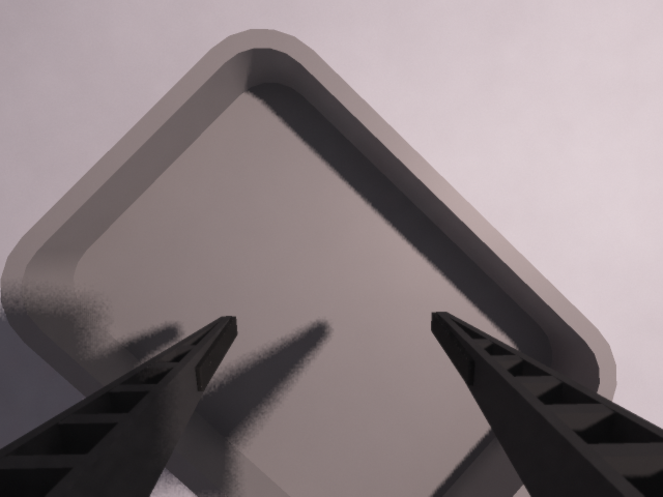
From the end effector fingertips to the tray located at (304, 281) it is six centimetres.
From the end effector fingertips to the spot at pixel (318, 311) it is five centimetres.
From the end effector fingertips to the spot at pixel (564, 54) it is nineteen centimetres.
